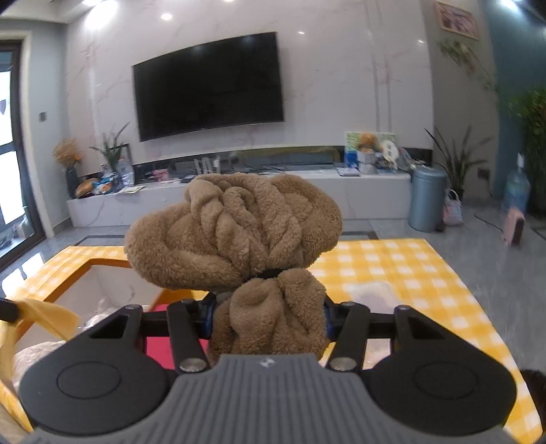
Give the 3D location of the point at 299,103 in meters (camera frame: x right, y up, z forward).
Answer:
(0.205, 0.878, 1.618)

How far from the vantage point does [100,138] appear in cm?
188.7

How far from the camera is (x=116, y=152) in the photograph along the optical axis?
1.822m

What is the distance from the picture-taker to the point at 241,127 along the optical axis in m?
1.738

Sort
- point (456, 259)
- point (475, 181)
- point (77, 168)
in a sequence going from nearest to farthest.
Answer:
1. point (456, 259)
2. point (475, 181)
3. point (77, 168)

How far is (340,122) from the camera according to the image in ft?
5.369

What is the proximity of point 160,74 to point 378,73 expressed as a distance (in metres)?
1.581

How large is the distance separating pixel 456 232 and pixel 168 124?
7.076ft

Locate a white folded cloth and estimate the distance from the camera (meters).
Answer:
(372, 294), 0.343 meters

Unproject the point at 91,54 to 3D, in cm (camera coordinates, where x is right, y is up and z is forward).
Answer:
(-170.1, 166.8, 154.2)

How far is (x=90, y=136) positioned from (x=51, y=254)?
3.791 feet

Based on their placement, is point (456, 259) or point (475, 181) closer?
point (456, 259)

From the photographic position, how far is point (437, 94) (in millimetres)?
1420

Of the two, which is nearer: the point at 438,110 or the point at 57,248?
the point at 438,110

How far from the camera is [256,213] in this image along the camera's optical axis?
109 mm

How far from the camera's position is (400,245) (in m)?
0.537

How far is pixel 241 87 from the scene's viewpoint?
1.535m

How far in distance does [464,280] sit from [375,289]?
958 mm
